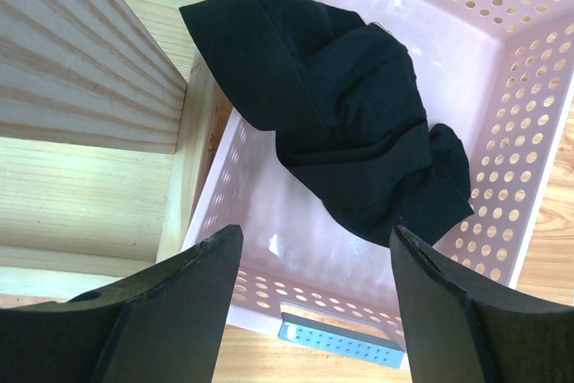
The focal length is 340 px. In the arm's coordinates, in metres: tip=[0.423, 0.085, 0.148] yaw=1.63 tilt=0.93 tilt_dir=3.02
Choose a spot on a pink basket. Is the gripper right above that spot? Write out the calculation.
Pink basket: pixel (497, 49)
Spot straight below the gripper: (283, 220)
Gap right in the picture ≈ 0.198 m
Gap up in the picture ≈ 0.158 m
Picture right, in the arm's axes = (cos(yaw), sin(yaw)) = (cos(1.63), sin(1.63)) = (-0.059, 0.998)
Picture up, in the arm's axes = (-sin(yaw), cos(yaw)) = (-0.998, -0.059)
Move = gap right × picture right + gap up × picture up = 0.198 × (-0.059, 0.998) + 0.158 × (-0.998, -0.059) = (-0.169, 0.188) m
New position = tip + move = (0.423, 0.085) + (-0.169, 0.188) = (0.254, 0.273) m
Length of the move = √((-0.169)² + 0.188²) = 0.253 m
Lined up (within 0.02 m)? 0.253 ≥ 0.02, so no
